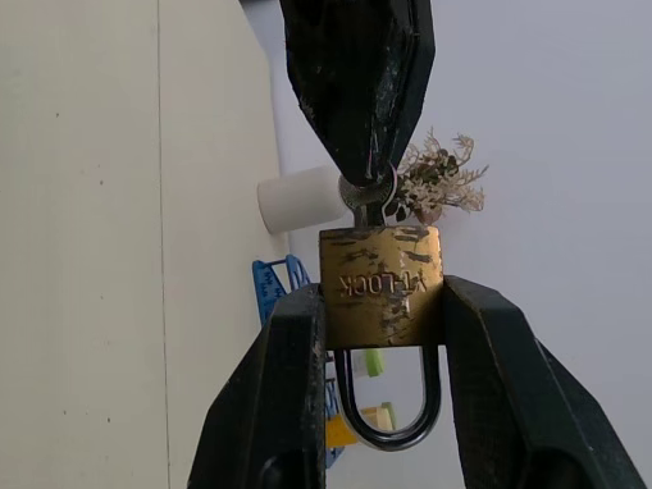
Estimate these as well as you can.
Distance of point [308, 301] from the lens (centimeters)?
about 9.4 cm
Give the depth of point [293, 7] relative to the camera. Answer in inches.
about 4.1 in
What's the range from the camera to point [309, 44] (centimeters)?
about 10.2 cm
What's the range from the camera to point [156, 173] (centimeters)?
about 41.1 cm
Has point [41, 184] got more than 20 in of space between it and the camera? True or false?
false
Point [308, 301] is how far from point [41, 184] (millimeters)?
about 241 mm
